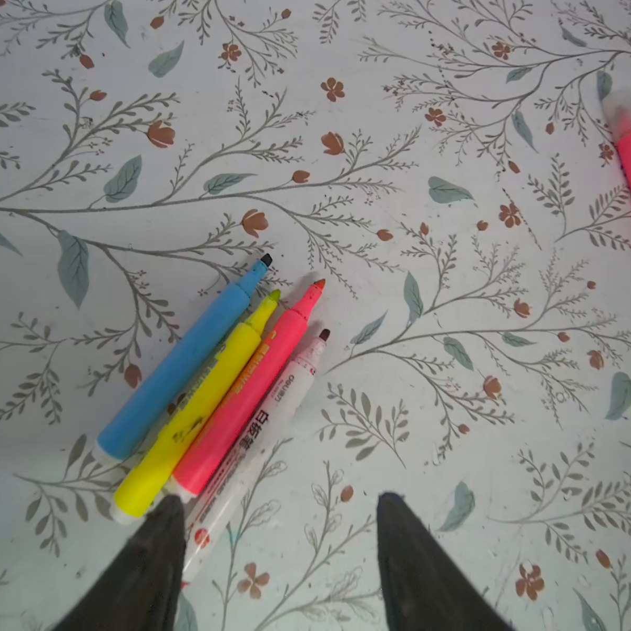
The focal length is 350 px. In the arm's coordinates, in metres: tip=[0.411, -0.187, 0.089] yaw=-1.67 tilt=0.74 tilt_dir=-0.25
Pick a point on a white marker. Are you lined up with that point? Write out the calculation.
White marker: pixel (238, 469)
Spot straight below the gripper: (260, 473)
Offset right in the image ≈ -0.010 m
Offset up in the image ≈ 0.001 m
Image right, in the arm's axes = (cos(yaw), sin(yaw)) = (cos(-1.67), sin(-1.67)) = (-0.099, -0.995)
Image up, in the arm's axes = (-sin(yaw), cos(yaw)) = (0.995, -0.099)
Move = offset right × image right + offset up × image up = -0.010 × (-0.099, -0.995) + 0.001 × (0.995, -0.099) = (0.002, 0.010) m
Target = tip + move = (0.411, -0.187) + (0.002, 0.010) = (0.413, -0.177) m
Length of the move = √(0.002² + 0.010²) = 0.010 m
Lined up (within 0.02 m)? 0.010 < 0.02, so yes
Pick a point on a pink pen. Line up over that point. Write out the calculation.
Pink pen: pixel (217, 437)
Spot straight below the gripper: (260, 473)
Offset right in the image ≈ -0.021 m
Offset up in the image ≈ 0.015 m
Image right, in the arm's axes = (cos(yaw), sin(yaw)) = (cos(-1.67), sin(-1.67)) = (-0.099, -0.995)
Image up, in the arm's axes = (-sin(yaw), cos(yaw)) = (0.995, -0.099)
Move = offset right × image right + offset up × image up = -0.021 × (-0.099, -0.995) + 0.015 × (0.995, -0.099) = (0.017, 0.019) m
Target = tip + move = (0.411, -0.187) + (0.017, 0.019) = (0.428, -0.168) m
Length of the move = √(0.017² + 0.019²) = 0.025 m
Already lined up (within 0.02 m)? 0.025 ≥ 0.02, so no
